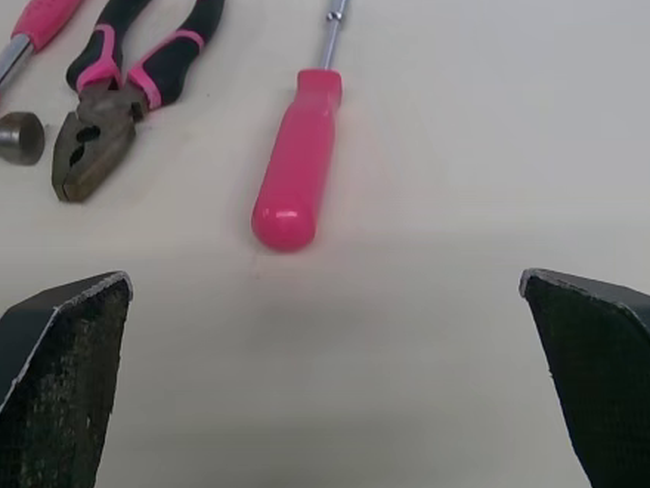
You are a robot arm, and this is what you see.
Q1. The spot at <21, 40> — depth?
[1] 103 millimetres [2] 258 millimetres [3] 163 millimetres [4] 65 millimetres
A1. 2

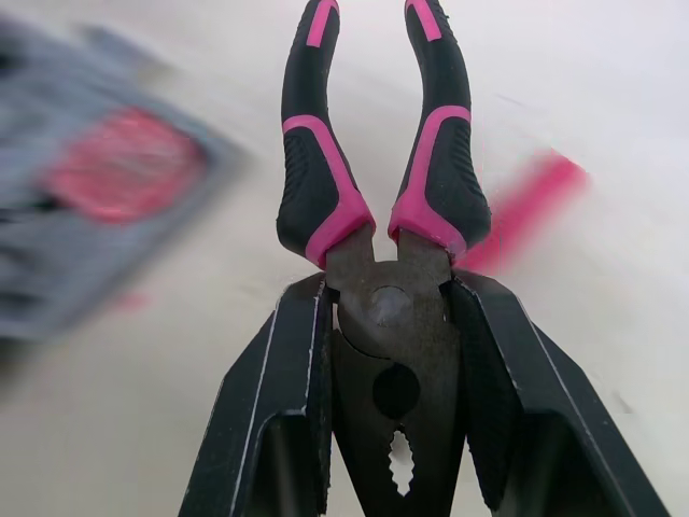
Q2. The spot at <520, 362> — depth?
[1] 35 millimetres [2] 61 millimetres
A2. 2

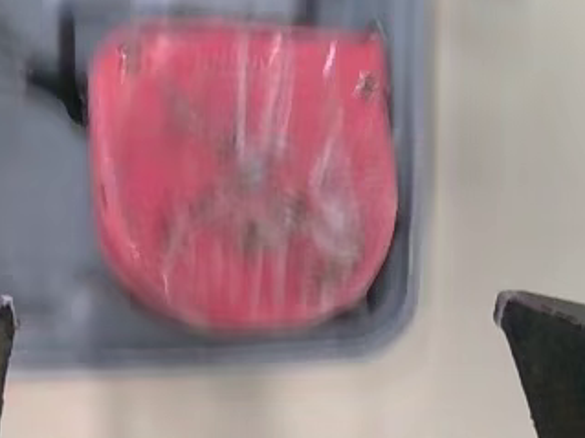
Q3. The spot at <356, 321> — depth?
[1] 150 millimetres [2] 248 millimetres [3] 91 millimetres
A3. 1

